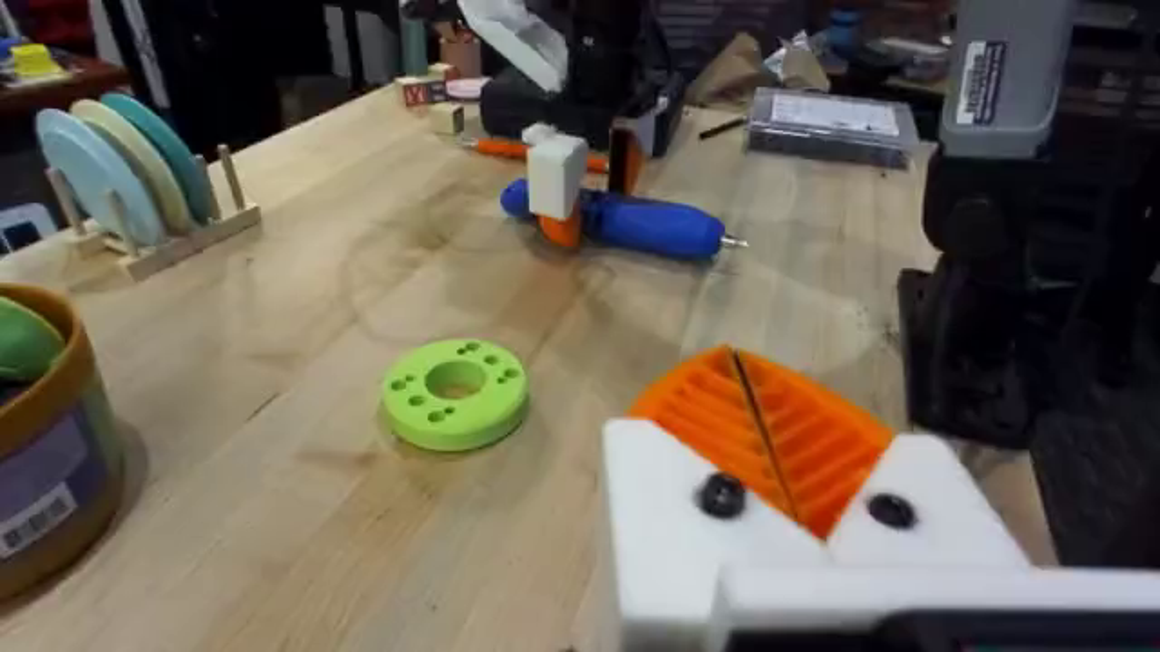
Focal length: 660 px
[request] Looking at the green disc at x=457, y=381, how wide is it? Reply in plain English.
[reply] Probably around 3.4 inches.
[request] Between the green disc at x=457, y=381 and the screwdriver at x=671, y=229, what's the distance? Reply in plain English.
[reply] Around 9.2 inches.
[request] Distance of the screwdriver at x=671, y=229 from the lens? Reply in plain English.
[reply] 21.7 inches, roughly.
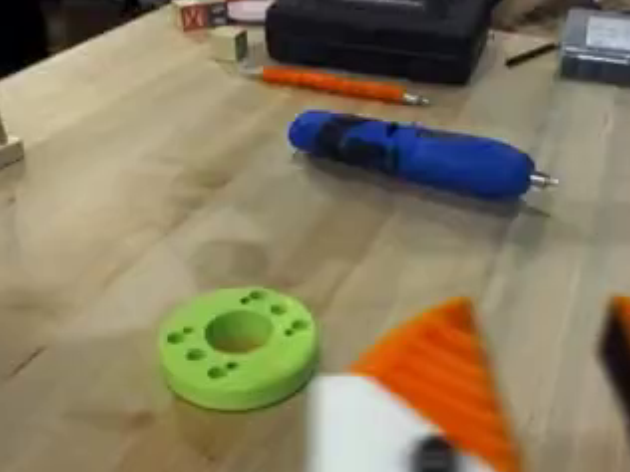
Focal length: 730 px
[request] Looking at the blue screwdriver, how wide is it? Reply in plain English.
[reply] Probably around 1.6 inches.
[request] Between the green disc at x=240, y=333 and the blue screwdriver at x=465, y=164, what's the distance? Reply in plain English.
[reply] Around 9.2 inches.
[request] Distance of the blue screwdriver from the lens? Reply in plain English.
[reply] 21.8 inches, roughly.
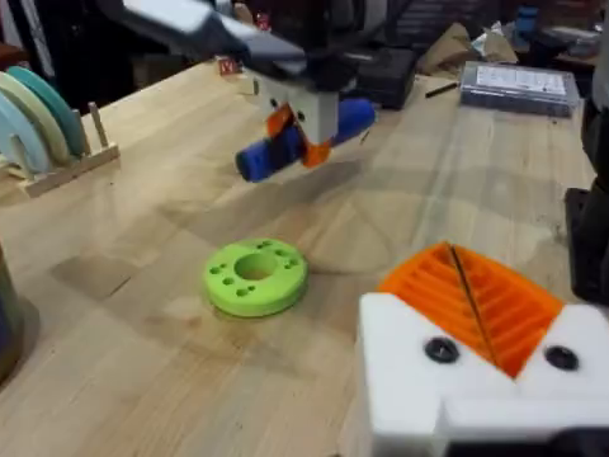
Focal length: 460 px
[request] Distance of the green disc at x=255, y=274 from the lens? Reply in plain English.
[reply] 16.5 inches, roughly.
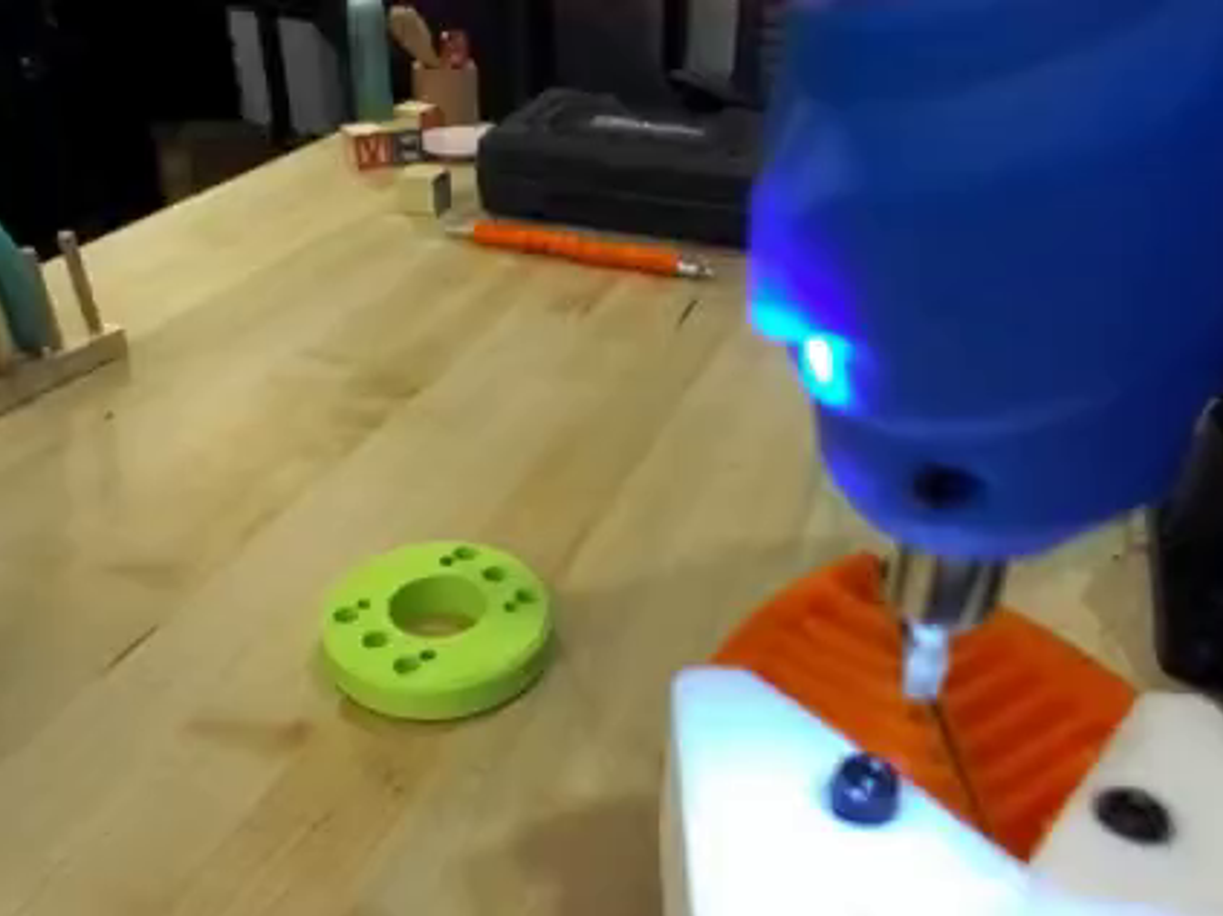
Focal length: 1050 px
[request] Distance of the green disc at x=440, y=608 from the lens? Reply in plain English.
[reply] 16.5 inches, roughly.
